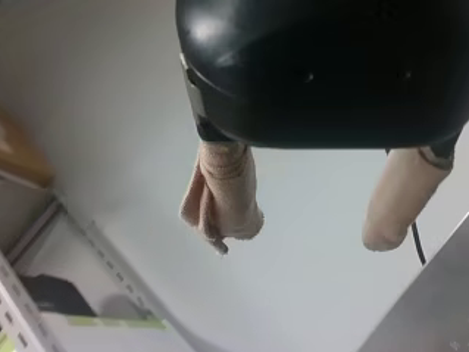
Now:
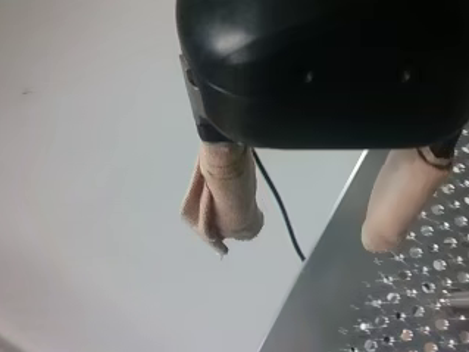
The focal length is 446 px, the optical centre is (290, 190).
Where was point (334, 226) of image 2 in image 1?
[461, 233]
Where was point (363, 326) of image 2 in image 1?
out of view
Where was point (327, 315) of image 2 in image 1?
[437, 323]
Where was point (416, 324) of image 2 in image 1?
out of view
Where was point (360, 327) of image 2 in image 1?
out of view
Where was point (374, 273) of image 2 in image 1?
out of view
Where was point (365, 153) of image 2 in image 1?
out of view
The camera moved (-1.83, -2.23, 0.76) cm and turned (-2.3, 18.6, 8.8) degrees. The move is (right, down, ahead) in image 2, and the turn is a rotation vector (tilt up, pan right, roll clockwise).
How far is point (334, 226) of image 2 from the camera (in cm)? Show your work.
Match in image 1: (461, 233)
Lens distortion: small
Without the rotation = (461, 233) rotated by (2.3, -18.6, -8.8) degrees = (312, 199)
Disparity in y = 199 - 226 = -27 px
Pixels from centre = 199 - 190 = 9 px
Depth = (focal length × move down - pixels from centre × move ahead) / disparity = (446 × (-2.23) - 9 × 0.76) / (-27) = (-994.58 - 6.84) / (-27) = -1001.42 / (-27) = 37.1 cm
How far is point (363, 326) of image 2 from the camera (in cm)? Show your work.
Match in image 1: out of view, so can't triangulate
Depth by eye ≈ 34.3 cm
